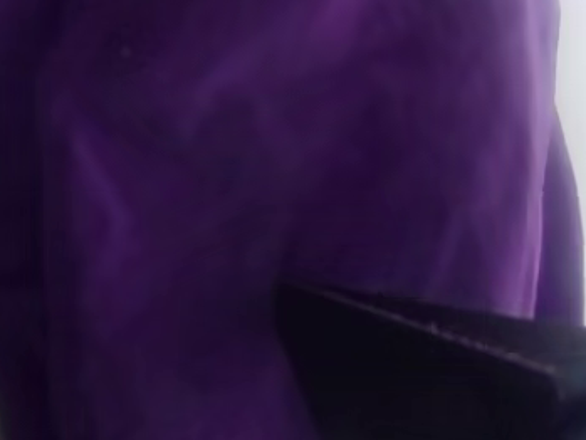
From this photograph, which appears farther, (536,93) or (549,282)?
(549,282)

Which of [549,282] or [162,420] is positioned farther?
[549,282]

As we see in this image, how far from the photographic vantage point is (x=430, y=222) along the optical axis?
0.118 metres

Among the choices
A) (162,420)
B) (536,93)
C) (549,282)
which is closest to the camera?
(162,420)

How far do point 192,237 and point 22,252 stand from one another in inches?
1.93

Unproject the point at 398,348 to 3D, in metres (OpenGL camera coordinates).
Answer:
(0.015, -0.018, -0.079)

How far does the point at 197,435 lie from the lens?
11.0 cm

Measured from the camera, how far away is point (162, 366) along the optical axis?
10.9 centimetres

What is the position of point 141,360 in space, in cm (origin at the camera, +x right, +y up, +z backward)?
(-2.8, -2.8, -10.7)

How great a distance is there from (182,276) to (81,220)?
23mm

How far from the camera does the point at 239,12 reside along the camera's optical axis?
4.22 inches

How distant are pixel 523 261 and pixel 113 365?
9.1cm

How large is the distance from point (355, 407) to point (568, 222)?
15.0 cm

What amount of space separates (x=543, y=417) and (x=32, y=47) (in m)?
0.128

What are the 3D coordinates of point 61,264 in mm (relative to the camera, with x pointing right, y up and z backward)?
(-45, -9, -107)

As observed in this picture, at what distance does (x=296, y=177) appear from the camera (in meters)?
0.116

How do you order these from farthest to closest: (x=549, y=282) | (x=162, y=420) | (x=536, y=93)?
(x=549, y=282)
(x=536, y=93)
(x=162, y=420)

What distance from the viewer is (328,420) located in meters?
0.095

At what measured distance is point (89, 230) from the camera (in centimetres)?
10.6

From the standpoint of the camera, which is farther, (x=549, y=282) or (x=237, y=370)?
(x=549, y=282)

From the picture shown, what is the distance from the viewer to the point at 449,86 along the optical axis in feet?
0.388

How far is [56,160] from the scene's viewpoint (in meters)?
0.108

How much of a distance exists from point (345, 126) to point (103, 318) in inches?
2.40
